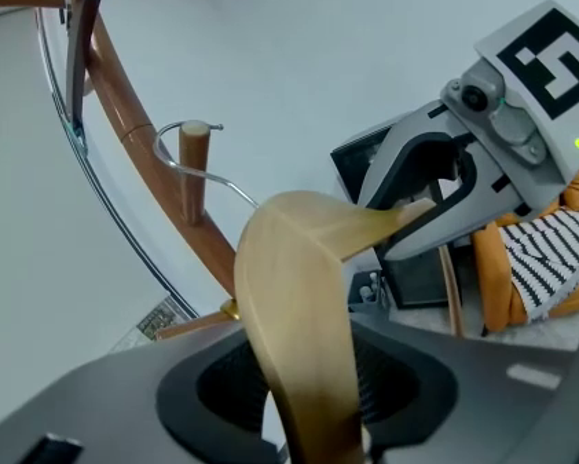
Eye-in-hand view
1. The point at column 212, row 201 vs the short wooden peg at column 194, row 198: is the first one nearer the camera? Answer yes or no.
no
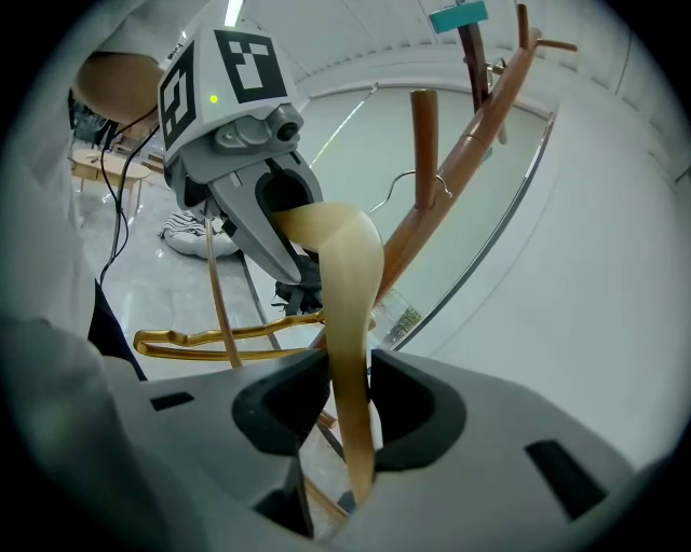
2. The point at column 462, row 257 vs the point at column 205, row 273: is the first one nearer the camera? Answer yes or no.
yes
